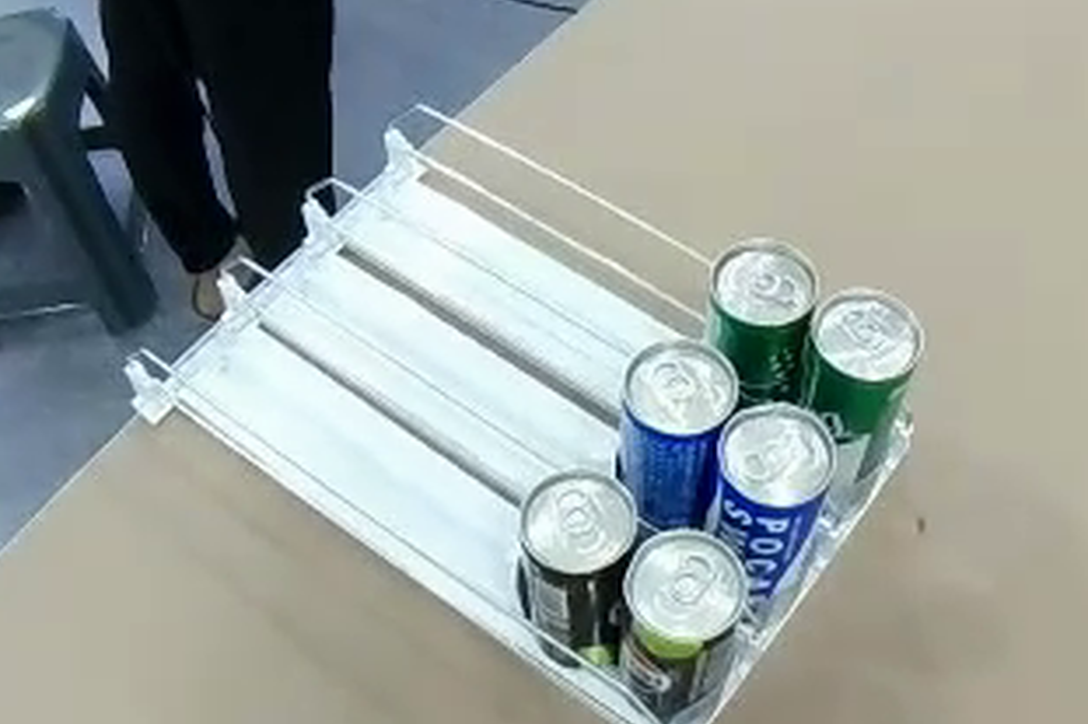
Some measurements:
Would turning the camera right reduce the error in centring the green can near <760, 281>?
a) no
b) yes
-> b
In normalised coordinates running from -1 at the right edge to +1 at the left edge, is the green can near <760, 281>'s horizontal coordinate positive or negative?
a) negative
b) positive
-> a
